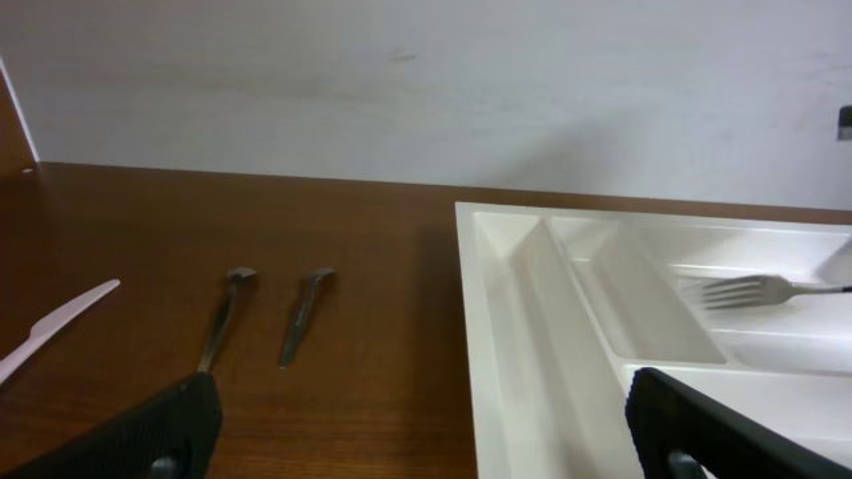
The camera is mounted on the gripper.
Quick one: tapping the thin silver metal utensil at (321, 273) to move it farther from the fork at (762, 290). right or left side, as seen in the image? Answer in JSON. -> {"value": "right"}
Is it wrong to say the thin silver metal utensil at (321, 273) isn't to the right of the fork at (762, 290)? Answer in JSON. -> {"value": "no"}
